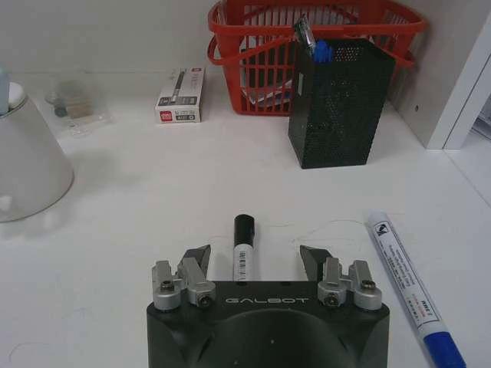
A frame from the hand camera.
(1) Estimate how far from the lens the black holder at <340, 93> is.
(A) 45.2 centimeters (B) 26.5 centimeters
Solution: B
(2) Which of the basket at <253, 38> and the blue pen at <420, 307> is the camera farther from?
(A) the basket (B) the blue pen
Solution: A
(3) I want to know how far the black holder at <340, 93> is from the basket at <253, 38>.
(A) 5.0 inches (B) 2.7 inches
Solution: A
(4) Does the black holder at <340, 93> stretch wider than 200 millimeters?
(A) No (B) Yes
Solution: A
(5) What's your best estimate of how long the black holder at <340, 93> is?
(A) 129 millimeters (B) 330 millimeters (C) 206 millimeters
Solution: A
